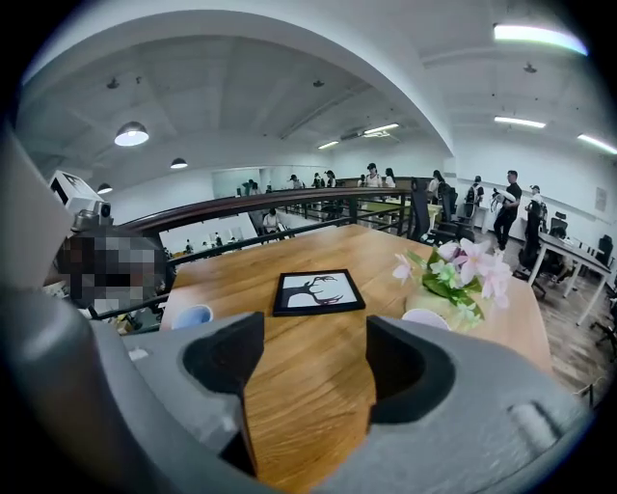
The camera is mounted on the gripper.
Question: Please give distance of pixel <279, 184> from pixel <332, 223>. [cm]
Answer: 509.8

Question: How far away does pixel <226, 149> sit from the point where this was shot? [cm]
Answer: 414.2

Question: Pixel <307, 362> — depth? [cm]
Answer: 19.9

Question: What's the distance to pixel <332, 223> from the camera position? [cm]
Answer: 104.4

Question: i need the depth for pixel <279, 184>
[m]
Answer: 5.432

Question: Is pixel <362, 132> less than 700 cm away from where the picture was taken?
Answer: Yes.

